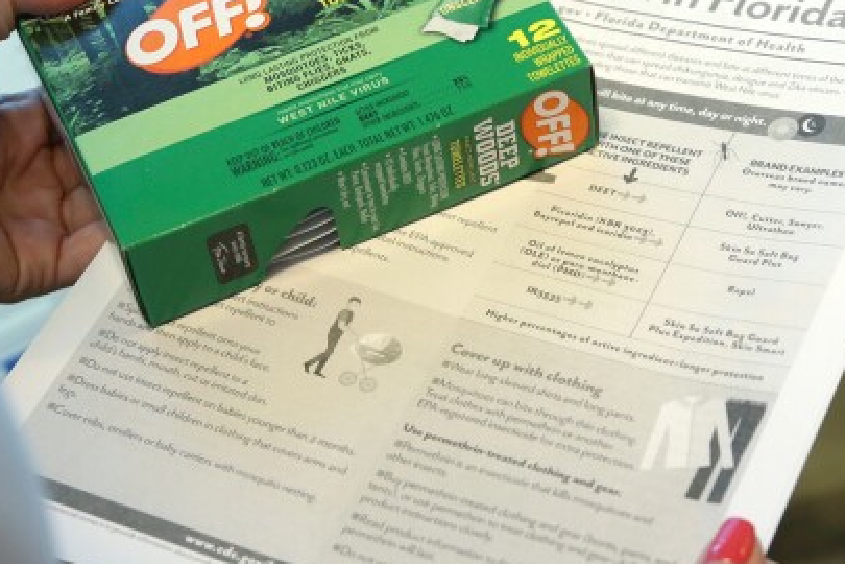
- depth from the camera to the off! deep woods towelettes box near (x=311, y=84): 27.7 in
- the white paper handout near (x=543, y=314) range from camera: 27.3 in
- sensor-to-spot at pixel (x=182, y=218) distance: 27.1 in
